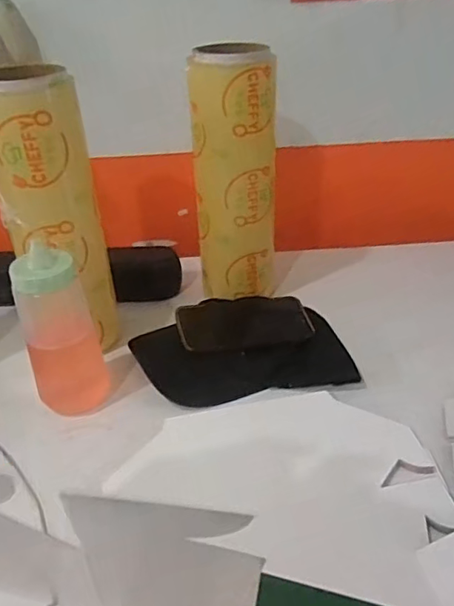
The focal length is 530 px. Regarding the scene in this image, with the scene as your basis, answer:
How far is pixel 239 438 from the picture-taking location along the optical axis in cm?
50.2

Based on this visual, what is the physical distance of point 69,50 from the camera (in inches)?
28.07

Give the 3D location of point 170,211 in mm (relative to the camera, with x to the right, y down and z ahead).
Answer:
(-92, -149, 871)

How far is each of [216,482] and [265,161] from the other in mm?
372

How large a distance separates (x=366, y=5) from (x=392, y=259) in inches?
13.81

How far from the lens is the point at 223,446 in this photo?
496 millimetres

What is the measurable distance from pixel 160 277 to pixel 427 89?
49.2cm

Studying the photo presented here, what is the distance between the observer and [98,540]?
42.8cm

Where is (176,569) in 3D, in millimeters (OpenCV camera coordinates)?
(-38, 198, 392)

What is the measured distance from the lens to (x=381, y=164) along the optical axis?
2.919 feet

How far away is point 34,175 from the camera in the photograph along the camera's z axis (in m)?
0.513

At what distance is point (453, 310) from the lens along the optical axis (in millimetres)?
706

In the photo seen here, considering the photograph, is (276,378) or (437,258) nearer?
(276,378)

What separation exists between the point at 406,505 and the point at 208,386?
23.4 cm

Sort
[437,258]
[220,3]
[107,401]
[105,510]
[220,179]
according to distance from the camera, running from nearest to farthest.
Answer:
1. [105,510]
2. [107,401]
3. [220,179]
4. [220,3]
5. [437,258]

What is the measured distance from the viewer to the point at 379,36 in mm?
756

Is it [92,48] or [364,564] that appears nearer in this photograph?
[364,564]

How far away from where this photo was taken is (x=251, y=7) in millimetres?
712

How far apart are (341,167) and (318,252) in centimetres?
17.0

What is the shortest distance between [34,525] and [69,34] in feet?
1.959

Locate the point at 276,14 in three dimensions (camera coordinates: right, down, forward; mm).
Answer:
(68, -392, 727)

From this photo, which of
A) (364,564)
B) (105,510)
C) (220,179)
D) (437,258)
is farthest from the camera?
(437,258)

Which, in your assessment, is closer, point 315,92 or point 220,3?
point 220,3
